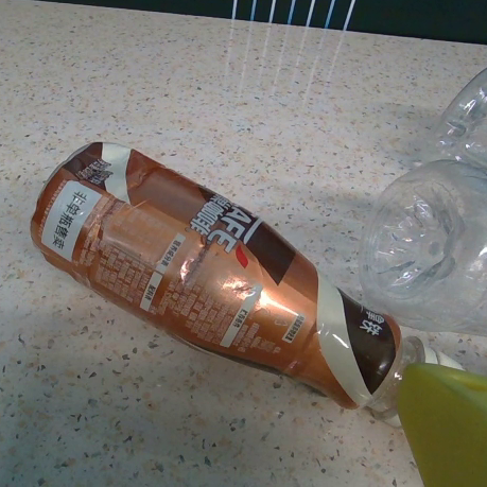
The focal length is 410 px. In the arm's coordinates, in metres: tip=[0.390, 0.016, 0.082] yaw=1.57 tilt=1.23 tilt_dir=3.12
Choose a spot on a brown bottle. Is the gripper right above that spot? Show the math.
Brown bottle: pixel (196, 270)
Where the gripper would land: (178, 467)
Error right in the picture ≈ 0.002 m
Error up in the picture ≈ 0.046 m
Picture right, in the arm's axes = (cos(yaw), sin(yaw)) = (cos(1.57), sin(1.57)) = (0.001, 1.000)
Picture up, in the arm's axes = (-sin(yaw), cos(yaw)) = (-1.000, 0.001)
Move = error right × picture right + error up × picture up = 0.002 × (0.001, 1.000) + 0.046 × (-1.000, 0.001) = (-0.046, 0.002) m
Goal = tip + move = (0.390, 0.016) + (-0.046, 0.002) = (0.344, 0.018) m
Distance to move = √((-0.046)² + 0.002²) = 0.046 m
Lined up (within 0.02 m)? 0.046 ≥ 0.02, so no
